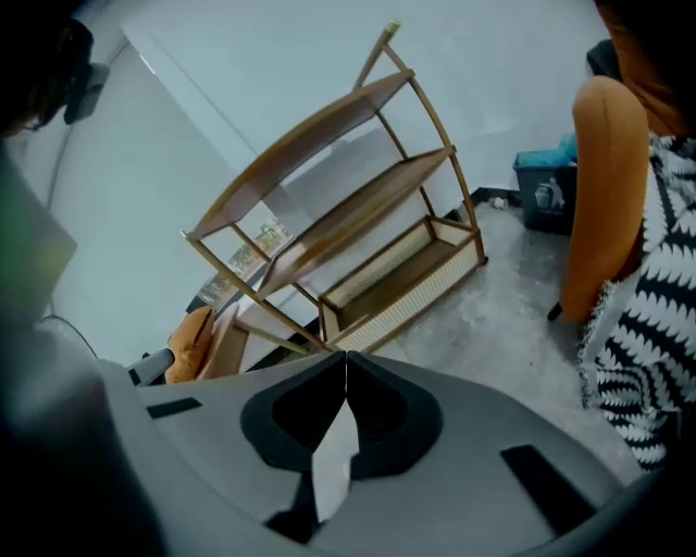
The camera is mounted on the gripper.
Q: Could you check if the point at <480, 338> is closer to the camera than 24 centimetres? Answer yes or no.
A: no
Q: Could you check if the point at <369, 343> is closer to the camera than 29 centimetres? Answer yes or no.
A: no
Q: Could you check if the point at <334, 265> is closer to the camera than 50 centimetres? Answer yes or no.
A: no
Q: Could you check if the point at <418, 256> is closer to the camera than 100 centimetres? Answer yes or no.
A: yes
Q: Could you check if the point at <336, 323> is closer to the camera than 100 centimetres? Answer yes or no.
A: yes
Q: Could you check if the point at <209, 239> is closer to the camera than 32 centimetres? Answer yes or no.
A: no
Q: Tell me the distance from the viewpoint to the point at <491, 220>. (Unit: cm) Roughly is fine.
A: approx. 59 centimetres
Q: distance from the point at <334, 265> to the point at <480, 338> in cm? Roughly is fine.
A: approx. 57 centimetres
